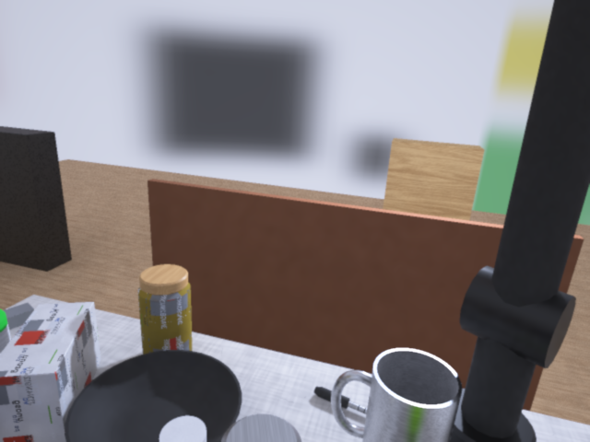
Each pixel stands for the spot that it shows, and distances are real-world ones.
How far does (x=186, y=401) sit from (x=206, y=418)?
3.6 centimetres

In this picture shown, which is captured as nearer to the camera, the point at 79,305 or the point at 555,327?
the point at 555,327

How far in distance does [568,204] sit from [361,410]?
0.300m

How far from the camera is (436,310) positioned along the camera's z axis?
32.13 inches

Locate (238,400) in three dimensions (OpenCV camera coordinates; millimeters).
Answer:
(-59, 188, 414)

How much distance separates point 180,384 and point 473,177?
2.306 m

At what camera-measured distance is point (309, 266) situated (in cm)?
86.8

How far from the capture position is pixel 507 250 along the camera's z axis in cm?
34.3

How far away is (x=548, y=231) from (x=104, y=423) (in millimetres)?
456

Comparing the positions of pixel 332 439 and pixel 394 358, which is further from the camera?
pixel 332 439

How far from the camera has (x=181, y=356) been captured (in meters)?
0.480

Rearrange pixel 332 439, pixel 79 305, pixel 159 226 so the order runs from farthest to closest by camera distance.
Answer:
pixel 159 226 → pixel 79 305 → pixel 332 439

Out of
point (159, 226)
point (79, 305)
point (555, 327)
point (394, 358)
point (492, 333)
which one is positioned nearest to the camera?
point (555, 327)

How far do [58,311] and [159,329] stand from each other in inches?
4.55

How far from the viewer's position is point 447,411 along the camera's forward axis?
1.060ft

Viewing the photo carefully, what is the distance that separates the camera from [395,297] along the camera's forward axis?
0.833 meters

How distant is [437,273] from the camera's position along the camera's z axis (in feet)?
2.599

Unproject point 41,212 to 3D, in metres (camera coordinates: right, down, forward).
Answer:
(-1.565, -0.054, 2.440)

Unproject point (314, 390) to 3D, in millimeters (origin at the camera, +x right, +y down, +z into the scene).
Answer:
(24, 203, 471)

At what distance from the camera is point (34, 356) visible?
38.4 cm

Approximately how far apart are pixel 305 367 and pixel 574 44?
0.440 m

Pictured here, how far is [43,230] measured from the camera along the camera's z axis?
247.2 centimetres
